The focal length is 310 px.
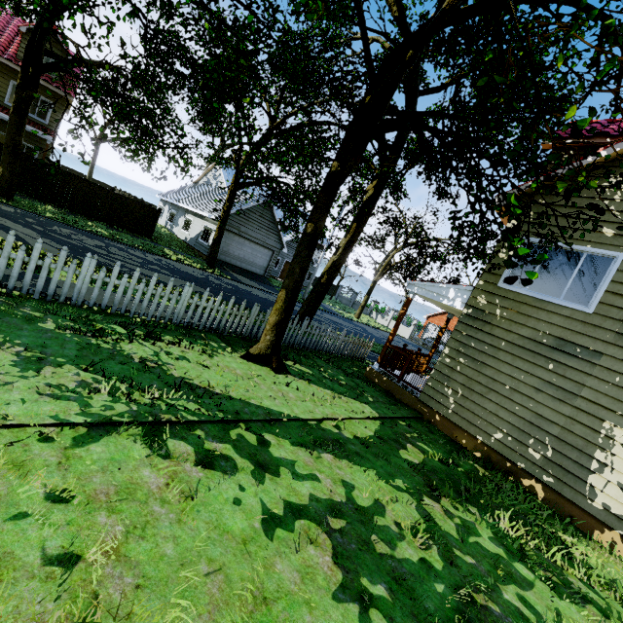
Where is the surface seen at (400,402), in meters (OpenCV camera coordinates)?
(2.62, 2.68, 9.16)

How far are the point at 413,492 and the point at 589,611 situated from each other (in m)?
2.35

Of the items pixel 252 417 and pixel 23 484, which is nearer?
pixel 23 484

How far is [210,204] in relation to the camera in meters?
26.4

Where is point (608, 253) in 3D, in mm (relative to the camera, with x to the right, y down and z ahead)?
(6463, -1259, 6770)

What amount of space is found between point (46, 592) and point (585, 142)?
499 cm

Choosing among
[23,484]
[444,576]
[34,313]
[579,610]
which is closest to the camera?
[23,484]

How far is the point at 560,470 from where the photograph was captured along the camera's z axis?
6.55 meters

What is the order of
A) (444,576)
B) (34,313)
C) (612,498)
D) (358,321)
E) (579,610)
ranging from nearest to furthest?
(444,576), (579,610), (34,313), (612,498), (358,321)

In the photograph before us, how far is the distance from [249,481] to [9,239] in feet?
18.8

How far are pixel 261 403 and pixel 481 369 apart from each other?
5.84 meters

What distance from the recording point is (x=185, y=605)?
6.91ft

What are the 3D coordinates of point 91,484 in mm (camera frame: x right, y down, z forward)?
(-1933, 1515, 2730)

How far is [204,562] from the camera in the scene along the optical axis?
2514 mm

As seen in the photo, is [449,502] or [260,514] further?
[449,502]

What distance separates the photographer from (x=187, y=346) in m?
6.54

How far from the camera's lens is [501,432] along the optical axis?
24.3 ft

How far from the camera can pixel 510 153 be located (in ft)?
7.29

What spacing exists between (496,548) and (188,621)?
14.1 ft

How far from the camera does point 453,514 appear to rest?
4.73m

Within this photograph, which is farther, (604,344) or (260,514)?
(604,344)

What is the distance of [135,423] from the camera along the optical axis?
3.49 m

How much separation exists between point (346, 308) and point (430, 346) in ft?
34.6
